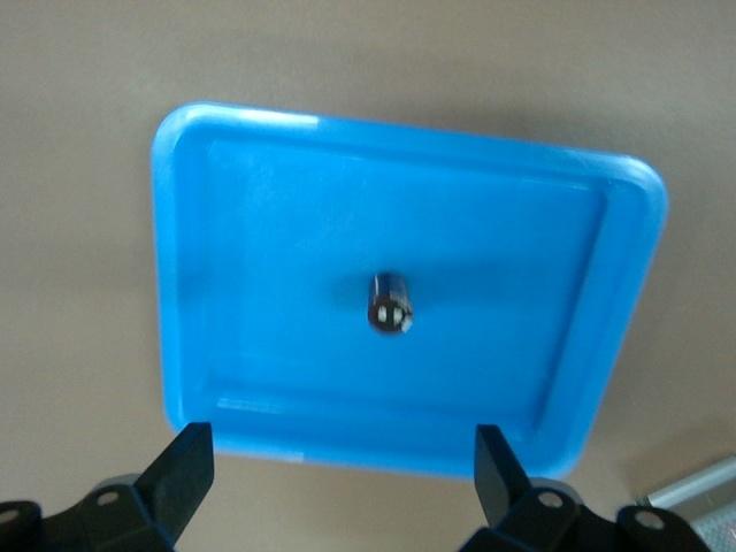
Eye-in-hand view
Operator: Where along the depth axis is the blue tray, counting from the camera? Report lengths in inches. Just the number.
Robot: 12.9
Operator: Tell me if the capacitor would slide into a 0.5 inches opening without touching the sides. True or false?
Robot: false
Operator: Check whether the blue tray measures more than 21 inches from side to side. True or false?
Robot: false
Operator: From the camera, how far is the capacitor? Report lengths in inches. Just the number.
Robot: 11.5
